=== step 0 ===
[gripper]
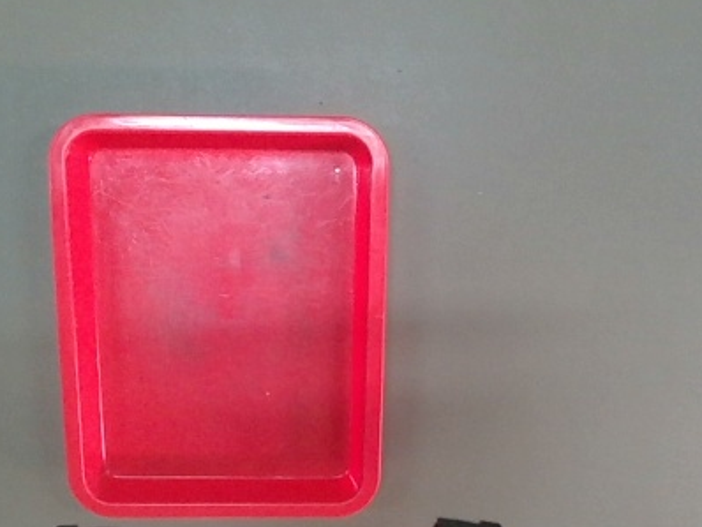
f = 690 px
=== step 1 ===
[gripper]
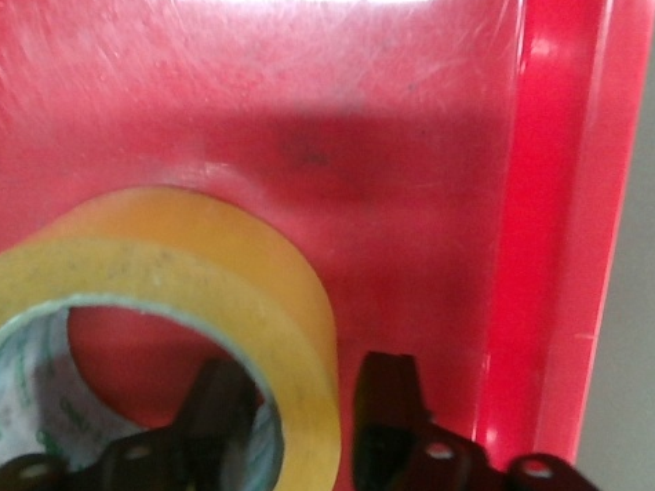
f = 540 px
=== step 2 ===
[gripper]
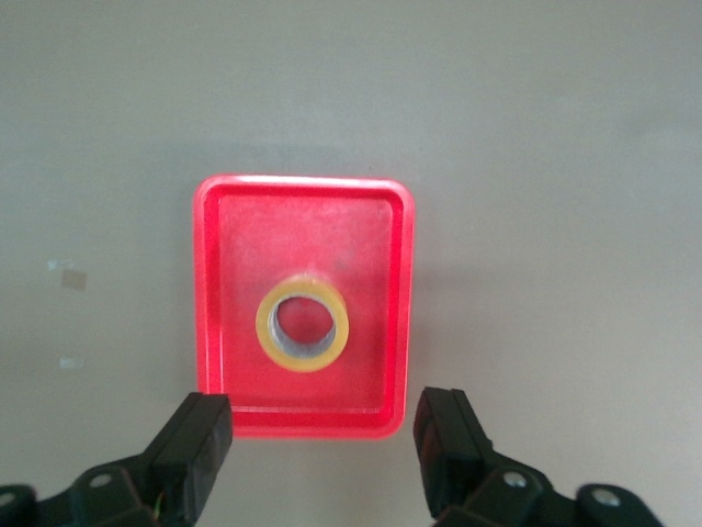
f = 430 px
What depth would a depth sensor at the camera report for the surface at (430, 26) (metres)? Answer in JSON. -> {"answer_m": 0.507}
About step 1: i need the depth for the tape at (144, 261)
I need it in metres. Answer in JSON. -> {"answer_m": 0.126}
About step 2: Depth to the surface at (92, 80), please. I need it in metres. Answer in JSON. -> {"answer_m": 0.506}
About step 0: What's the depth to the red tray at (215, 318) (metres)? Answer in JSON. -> {"answer_m": 0.575}
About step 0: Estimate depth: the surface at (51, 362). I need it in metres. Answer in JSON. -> {"answer_m": 0.570}
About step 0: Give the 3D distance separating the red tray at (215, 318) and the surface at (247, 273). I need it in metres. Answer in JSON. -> {"answer_m": 0.047}
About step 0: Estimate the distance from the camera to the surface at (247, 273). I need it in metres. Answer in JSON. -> {"answer_m": 0.573}
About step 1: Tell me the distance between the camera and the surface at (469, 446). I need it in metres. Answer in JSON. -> {"answer_m": 0.111}
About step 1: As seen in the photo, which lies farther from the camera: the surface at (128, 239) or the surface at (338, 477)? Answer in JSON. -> {"answer": "surface at (338, 477)"}
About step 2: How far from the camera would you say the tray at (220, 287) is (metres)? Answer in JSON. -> {"answer_m": 0.545}
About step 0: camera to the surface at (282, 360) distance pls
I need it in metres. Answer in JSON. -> {"answer_m": 0.583}
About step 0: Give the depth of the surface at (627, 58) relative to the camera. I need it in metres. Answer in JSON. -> {"answer_m": 0.577}
